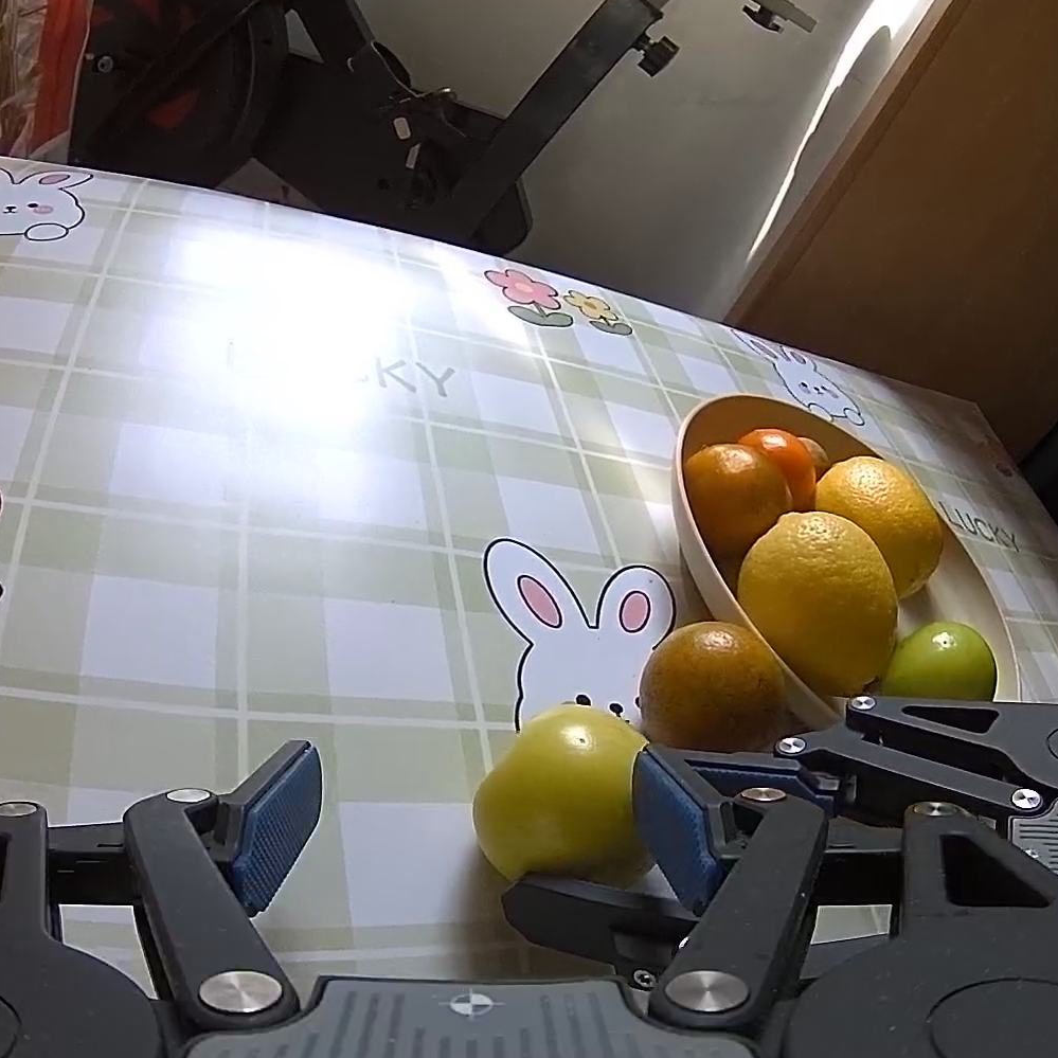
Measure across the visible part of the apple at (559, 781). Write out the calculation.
True size: about 3.5 cm
Edges: (556, 708), (563, 875)
Size in the image = sqrt((563 - 556)^2 + (875 - 708)^2) = 167 px
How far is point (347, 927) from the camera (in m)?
0.161
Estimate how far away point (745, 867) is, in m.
0.081
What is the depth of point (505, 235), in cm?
97.6
